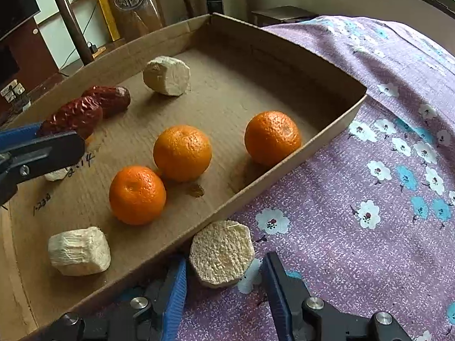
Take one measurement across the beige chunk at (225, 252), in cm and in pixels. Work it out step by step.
Real size ≈ 3.1 cm
Opposite edges: (190, 261), (253, 246)
Size in the image = √((253 − 190)² + (261 − 246)²) = 65 px
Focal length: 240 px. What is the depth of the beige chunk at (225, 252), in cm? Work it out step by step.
Depth = focal length × real size / size in the image = 240 × 3.1 / 65 = 11.4 cm
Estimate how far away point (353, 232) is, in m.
0.130
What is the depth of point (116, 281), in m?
0.093
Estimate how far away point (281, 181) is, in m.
0.153
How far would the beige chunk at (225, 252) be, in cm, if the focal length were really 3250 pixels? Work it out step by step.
Depth = focal length × real size / size in the image = 3250 × 3.1 / 65 = 155.0 cm
